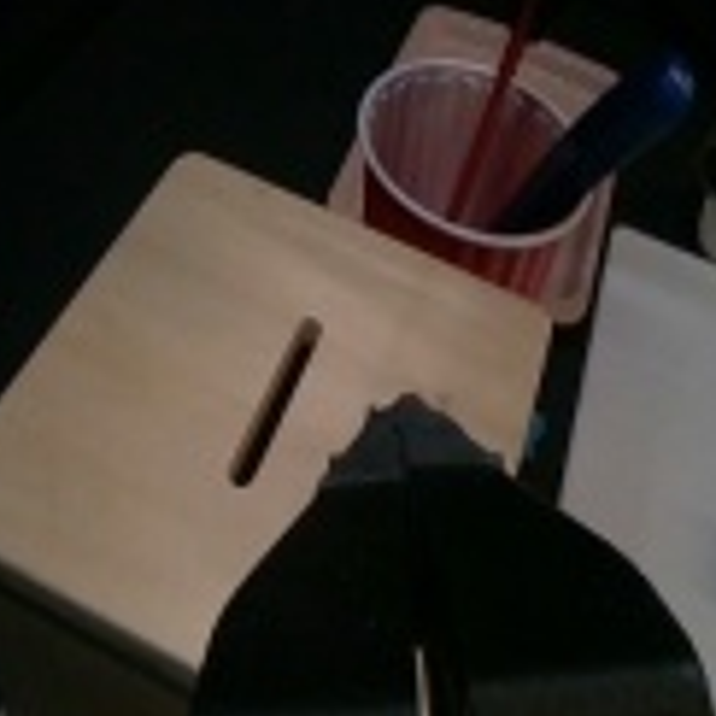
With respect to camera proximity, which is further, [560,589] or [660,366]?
[660,366]

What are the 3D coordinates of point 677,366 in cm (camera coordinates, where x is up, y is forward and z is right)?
(-0.3, 45.8, 16.3)

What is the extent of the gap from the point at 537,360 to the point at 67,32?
0.369m

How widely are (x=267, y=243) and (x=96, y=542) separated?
103mm

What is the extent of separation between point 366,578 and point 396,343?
20.4cm

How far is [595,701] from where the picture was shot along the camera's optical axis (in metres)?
0.073

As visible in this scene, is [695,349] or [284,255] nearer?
[284,255]

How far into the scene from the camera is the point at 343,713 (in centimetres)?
7.4

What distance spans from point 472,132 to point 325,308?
142 mm

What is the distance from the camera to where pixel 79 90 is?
0.519 m

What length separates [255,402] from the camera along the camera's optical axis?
277mm

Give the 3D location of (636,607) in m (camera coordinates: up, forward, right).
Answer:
(-0.017, 0.083, 0.026)

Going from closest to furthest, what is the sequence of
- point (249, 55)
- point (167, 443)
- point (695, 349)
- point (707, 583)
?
point (167, 443)
point (707, 583)
point (695, 349)
point (249, 55)

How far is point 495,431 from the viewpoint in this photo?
0.278 meters

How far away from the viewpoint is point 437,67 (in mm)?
399

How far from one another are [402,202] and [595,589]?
10.57 inches

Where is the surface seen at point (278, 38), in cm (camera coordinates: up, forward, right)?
(15.3, 57.3, -5.0)

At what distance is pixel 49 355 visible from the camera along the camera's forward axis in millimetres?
278

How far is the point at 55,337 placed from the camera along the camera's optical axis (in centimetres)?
28.2

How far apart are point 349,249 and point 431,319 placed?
3.6 centimetres

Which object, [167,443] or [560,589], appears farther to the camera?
[167,443]

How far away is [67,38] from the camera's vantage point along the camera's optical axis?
0.542 meters

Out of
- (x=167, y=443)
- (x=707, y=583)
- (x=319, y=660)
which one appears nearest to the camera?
(x=319, y=660)
